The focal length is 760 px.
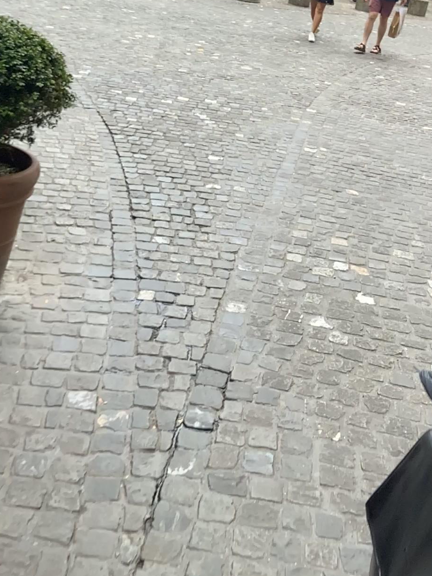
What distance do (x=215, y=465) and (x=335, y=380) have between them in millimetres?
653

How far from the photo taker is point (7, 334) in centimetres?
259

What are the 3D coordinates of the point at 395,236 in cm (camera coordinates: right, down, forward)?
(98, -28, 407)

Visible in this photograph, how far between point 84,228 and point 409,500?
2624mm

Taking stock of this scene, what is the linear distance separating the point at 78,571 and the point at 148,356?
37.6 inches

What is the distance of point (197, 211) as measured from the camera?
13.1 ft

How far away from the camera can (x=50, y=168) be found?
14.1 feet

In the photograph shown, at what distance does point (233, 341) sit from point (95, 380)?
57cm

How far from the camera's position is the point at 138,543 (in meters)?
1.87

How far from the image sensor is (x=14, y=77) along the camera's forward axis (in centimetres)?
238

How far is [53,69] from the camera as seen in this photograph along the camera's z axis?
8.41ft

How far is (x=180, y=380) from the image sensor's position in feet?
8.28

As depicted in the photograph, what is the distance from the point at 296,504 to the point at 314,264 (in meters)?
1.68

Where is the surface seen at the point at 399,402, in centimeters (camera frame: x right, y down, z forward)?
(61, 38, 255)

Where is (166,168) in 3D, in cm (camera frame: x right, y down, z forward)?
(-30, -72, 460)

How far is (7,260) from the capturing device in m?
3.09

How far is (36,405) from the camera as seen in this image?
7.49ft

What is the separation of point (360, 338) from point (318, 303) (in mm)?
303
